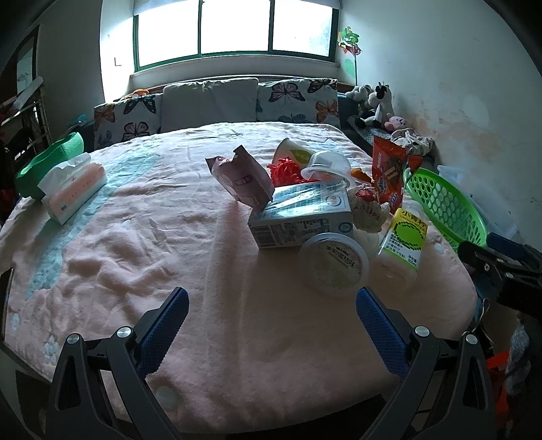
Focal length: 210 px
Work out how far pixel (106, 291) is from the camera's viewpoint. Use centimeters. The depth is 17.9 cm.
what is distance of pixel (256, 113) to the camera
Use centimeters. The depth is 110.3 cm.
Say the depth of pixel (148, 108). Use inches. Approximately 36.9 in.
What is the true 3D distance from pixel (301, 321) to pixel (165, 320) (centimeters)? approx 13.5 cm
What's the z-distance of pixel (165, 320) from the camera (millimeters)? It's about 79 mm away.
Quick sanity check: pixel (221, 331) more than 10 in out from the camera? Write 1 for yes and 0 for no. 0
